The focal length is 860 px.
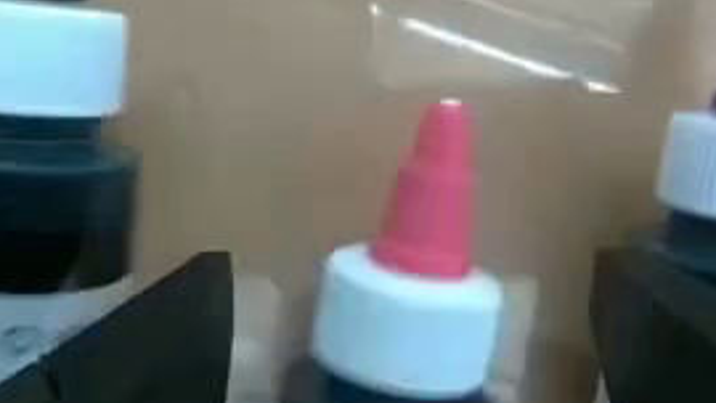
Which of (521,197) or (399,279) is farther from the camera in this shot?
(521,197)

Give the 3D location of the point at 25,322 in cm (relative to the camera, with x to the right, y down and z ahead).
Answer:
(-4.4, 1.6, 11.5)

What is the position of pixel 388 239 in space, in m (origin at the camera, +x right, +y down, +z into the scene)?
(0.004, 0.005, 0.119)

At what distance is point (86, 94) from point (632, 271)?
7.4cm

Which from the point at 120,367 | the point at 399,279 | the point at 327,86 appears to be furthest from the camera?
the point at 327,86

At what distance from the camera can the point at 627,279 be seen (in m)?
0.097

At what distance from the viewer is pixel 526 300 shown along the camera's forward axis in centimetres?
16.0

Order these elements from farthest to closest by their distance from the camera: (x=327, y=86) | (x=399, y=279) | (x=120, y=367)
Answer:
(x=327, y=86) → (x=399, y=279) → (x=120, y=367)

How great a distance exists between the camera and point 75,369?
73mm

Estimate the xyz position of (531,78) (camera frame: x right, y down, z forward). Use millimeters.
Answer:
(31, -22, 152)

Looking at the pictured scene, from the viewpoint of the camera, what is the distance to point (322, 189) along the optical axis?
15.2 centimetres

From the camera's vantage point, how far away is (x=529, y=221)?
0.157 m

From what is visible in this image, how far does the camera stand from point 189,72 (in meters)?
0.146

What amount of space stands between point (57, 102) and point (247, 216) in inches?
1.80

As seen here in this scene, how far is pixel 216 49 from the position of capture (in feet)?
0.477

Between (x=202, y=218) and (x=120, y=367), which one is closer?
(x=120, y=367)

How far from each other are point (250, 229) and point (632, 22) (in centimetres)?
7.7

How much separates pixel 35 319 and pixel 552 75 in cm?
9.4

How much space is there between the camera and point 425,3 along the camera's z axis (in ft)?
0.484

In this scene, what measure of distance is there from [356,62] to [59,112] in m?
0.053

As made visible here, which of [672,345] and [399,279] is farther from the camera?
[399,279]

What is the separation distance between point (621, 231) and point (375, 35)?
5.8 cm

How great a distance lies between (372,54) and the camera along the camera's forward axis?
0.148 m
